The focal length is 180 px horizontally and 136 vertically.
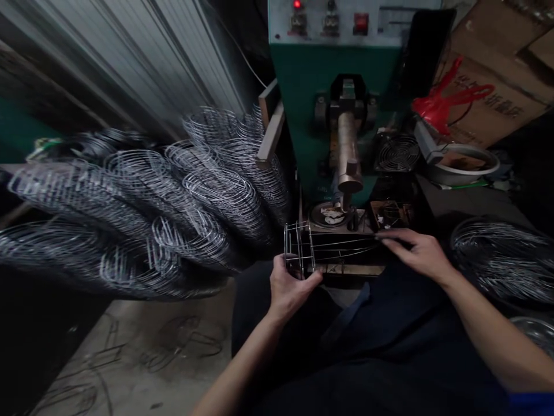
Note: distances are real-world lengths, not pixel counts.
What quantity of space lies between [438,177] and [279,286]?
94.3cm

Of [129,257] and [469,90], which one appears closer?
[469,90]

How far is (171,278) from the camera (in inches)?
29.56

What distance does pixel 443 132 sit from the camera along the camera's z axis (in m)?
0.43

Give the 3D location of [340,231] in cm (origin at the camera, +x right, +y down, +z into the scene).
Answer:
(31.1, 15.1, 84.6)

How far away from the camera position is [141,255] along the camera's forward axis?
0.81 m

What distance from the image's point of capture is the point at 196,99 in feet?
4.03

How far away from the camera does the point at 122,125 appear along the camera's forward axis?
4.926 ft

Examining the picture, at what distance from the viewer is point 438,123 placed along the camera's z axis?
42.2cm

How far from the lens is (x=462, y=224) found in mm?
478

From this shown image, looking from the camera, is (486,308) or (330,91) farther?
(330,91)

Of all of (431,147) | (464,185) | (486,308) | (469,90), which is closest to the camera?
(486,308)

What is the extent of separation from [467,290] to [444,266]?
50 millimetres

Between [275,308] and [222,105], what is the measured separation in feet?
4.42

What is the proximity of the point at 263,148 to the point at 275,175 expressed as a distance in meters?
0.25

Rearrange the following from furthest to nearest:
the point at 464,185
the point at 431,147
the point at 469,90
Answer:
1. the point at 464,185
2. the point at 469,90
3. the point at 431,147

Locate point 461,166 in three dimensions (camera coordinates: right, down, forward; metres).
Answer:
(0.760, -0.233, 0.572)

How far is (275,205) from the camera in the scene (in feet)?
2.74

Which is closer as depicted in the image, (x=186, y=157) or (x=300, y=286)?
(x=300, y=286)

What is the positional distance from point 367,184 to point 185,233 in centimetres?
77.1

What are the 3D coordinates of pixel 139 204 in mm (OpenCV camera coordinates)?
(-463, -18, 821)

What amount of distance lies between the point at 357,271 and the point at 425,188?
0.62m

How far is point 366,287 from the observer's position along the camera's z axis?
2.389 ft
